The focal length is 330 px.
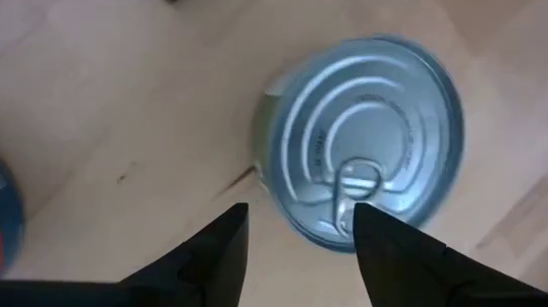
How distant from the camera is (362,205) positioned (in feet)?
0.319

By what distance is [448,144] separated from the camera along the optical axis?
14.0cm

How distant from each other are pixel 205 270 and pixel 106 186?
0.092 metres

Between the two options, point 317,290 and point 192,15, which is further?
point 317,290

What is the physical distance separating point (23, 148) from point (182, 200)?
0.064m

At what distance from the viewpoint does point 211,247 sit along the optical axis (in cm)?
6.9

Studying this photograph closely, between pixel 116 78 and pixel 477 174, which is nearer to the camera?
pixel 116 78

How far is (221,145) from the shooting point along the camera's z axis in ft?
0.472

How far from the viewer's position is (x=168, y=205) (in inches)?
5.60

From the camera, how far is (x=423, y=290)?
6.1 cm

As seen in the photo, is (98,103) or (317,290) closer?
(98,103)

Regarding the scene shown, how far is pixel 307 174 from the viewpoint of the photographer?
12.4 centimetres

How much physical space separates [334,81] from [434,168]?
0.061m

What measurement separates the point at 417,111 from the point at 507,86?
0.093 metres

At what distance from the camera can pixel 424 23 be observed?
16.2 centimetres

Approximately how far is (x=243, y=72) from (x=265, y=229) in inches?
2.91

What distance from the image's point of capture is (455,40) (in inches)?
6.65

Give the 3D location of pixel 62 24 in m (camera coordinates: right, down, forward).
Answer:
(-0.077, -0.047, 0.117)

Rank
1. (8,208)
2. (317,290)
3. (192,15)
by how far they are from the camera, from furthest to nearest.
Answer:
(317,290) → (192,15) → (8,208)

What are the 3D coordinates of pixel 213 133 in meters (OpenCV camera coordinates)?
(-0.026, -0.008, 0.142)

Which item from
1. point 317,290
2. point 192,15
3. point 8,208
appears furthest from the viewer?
point 317,290

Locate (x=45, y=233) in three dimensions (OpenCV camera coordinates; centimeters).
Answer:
(-9.3, 3.3, 12.9)

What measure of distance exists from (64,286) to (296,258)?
14.4cm
